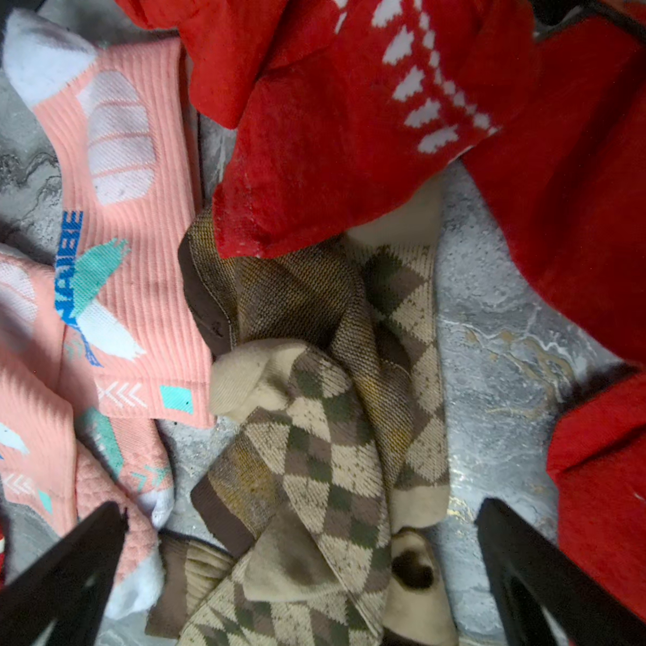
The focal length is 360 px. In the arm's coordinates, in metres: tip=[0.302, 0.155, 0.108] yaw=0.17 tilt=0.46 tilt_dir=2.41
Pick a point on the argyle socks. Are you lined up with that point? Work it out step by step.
Argyle socks: at (308, 448)
Where the gripper would land: (349, 433)
Gap right in the picture ≈ -0.022 m
Gap up in the picture ≈ -0.016 m
Picture right, in the arm's axes = (cos(yaw), sin(yaw)) = (cos(0.17), sin(0.17)) = (0.986, 0.169)
Picture up, in the arm's axes = (-sin(yaw), cos(yaw)) = (-0.169, 0.986)
Move = gap right × picture right + gap up × picture up = -0.022 × (0.986, 0.169) + (-0.016) × (-0.169, 0.986) = (-0.019, -0.019) m
Goal = tip + move = (0.302, 0.155) + (-0.019, -0.019) = (0.283, 0.136) m
Distance to move = √((-0.019)² + (-0.019)²) = 0.027 m
Lined up (within 0.02 m)? 0.027 ≥ 0.02, so no
